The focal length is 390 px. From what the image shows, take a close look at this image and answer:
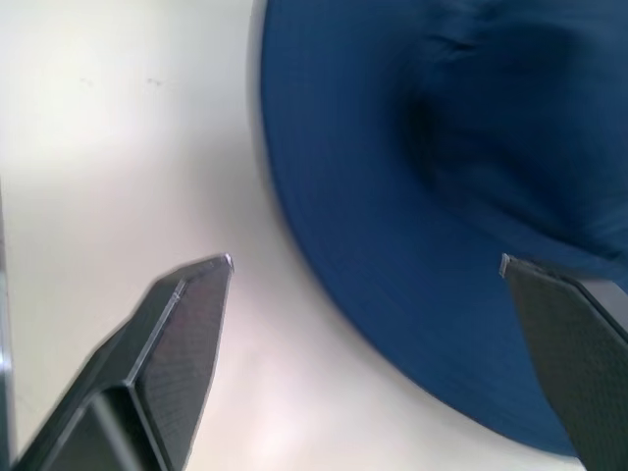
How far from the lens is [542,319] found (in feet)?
0.28

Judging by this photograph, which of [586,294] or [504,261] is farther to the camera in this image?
[504,261]

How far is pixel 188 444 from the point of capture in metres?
0.07

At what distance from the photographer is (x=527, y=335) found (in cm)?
9.2

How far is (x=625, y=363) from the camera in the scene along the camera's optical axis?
62mm

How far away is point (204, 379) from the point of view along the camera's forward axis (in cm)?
8.2

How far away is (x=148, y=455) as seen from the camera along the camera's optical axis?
0.207ft

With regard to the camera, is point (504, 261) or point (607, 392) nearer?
point (607, 392)

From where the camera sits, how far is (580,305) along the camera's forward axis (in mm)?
71

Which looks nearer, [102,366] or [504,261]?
[102,366]

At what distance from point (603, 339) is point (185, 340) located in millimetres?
74

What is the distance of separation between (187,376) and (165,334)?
14 mm

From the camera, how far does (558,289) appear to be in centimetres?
7.7

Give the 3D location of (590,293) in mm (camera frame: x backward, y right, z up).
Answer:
(-69, 51, -11)

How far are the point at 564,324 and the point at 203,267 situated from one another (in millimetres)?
75

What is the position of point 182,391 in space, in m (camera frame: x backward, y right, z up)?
(-0.071, -0.023, -0.029)

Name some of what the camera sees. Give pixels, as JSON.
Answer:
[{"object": "brim", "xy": [392, 293]}]
